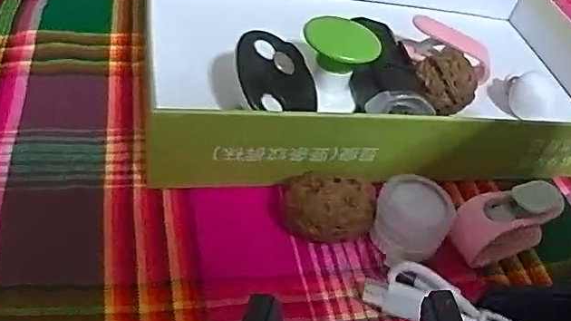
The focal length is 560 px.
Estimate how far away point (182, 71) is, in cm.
23.2
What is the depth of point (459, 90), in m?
0.243
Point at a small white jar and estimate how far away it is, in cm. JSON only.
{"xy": [414, 218], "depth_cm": 18.4}
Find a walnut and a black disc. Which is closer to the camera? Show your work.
Walnut: pixel (328, 209), depth: about 17.4 cm
Black disc: pixel (274, 82), depth: about 21.3 cm
Compare the depths: 17.4 < 21.3
Closer: walnut
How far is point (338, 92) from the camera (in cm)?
23.9
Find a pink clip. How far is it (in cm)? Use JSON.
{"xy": [505, 227], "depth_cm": 18.9}
